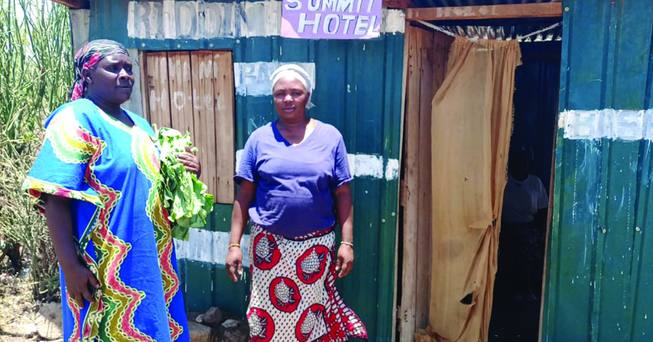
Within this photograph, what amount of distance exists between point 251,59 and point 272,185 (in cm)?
133

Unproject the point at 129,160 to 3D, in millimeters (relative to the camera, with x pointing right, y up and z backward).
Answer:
(-888, 48, -2396)

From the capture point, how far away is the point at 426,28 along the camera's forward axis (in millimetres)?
3785

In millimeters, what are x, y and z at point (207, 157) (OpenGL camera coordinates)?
(-924, 103, -4109)

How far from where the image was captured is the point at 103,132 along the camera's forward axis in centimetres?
234

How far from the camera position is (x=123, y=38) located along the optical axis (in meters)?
4.09

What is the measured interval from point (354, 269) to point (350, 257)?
791mm

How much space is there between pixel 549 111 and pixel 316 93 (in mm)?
3573

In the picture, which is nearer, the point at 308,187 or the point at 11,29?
the point at 308,187

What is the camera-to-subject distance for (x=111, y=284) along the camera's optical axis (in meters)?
2.37

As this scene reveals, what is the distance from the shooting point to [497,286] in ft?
17.7

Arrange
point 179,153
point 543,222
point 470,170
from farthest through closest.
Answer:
point 543,222 → point 470,170 → point 179,153

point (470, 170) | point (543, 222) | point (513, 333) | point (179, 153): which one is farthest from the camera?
point (543, 222)

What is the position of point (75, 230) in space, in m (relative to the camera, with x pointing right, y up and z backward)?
(-1.10, -0.26, -2.33)

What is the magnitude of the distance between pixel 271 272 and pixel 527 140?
13.8ft

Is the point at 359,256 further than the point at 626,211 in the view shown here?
Yes

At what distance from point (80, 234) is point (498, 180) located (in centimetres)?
268

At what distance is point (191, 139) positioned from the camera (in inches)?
162

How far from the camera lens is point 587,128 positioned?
10.4ft

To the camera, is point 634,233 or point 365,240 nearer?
point 634,233

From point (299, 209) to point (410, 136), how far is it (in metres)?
1.21

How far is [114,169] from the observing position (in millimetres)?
2334

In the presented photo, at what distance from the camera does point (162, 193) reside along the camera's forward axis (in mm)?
2633
